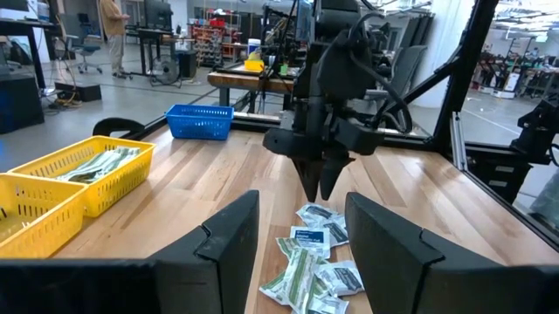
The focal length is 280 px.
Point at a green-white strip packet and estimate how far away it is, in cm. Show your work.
Position in the image: (272, 289)
Opposite edges: (260, 291), (282, 288)
Size in the image = sqrt((282 - 260)**2 + (291 - 288)**2) = 22 px
Actual size ~ 2.3 cm
Distance from the camera = focal length * actual size / size in the image = 280 * 2.3 / 22 = 29.3 cm
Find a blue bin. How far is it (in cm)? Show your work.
Position in the image: (201, 122)
Opposite edges: (167, 120), (229, 123)
Size in the image = sqrt((229 - 167)**2 + (123 - 120)**2) = 62 px
Actual size ~ 14.1 cm
Distance from the camera = focal length * actual size / size in the image = 280 * 14.1 / 62 = 63.7 cm
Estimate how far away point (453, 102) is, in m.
0.679
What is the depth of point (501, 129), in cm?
283.5
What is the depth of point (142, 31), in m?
3.955
